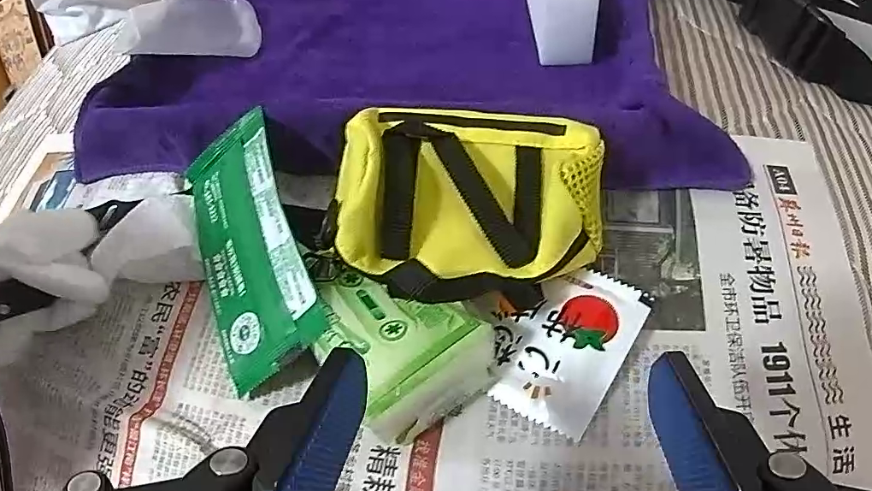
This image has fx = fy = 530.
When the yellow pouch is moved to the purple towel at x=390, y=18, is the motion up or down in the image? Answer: Up.
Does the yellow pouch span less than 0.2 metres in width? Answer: Yes.
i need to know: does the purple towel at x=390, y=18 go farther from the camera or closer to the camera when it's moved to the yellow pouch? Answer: Closer.
